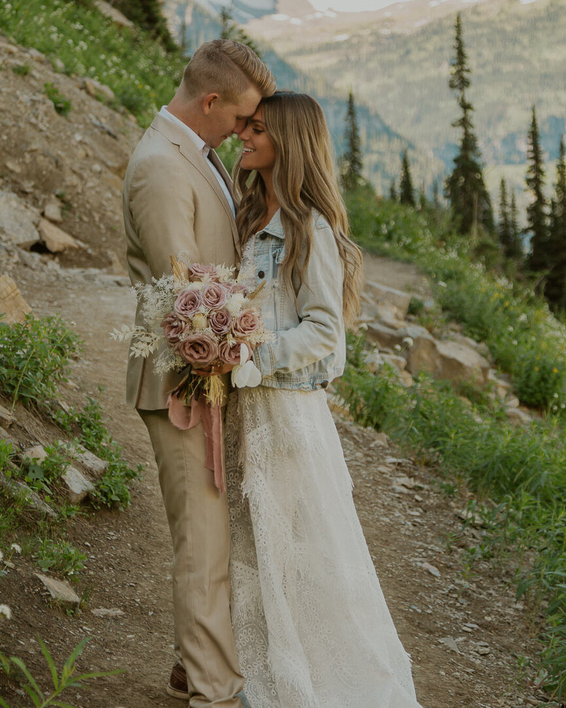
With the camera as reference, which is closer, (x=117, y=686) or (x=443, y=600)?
(x=117, y=686)

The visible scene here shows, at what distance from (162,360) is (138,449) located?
150 inches

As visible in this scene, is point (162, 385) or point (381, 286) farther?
point (381, 286)

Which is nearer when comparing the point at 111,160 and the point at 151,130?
the point at 151,130

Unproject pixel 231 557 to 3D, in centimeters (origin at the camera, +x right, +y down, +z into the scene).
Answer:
(-24, 95, 408)

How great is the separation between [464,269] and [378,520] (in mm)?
13362

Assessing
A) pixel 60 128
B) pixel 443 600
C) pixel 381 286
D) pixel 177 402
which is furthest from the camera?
pixel 381 286

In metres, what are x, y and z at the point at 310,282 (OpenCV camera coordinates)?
(0.12, -0.32, 3.85)

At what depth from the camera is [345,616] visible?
3930 mm

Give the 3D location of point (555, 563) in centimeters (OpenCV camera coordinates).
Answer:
(193, 149, 629)

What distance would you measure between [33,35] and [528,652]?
1338 cm

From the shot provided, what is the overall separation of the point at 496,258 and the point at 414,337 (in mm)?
20203

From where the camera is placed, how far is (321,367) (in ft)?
13.1

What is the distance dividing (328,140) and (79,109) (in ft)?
37.0

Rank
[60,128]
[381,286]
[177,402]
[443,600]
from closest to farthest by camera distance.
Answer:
[177,402] < [443,600] < [60,128] < [381,286]

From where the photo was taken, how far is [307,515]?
3985 mm

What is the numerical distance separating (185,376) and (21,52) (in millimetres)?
12141

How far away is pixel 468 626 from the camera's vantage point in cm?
607

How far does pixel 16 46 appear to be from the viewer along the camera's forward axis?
45.9 feet

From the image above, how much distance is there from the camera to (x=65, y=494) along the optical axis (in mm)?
5560

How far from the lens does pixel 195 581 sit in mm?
3763

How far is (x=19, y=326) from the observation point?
20.8 ft

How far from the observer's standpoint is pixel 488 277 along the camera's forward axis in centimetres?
2172
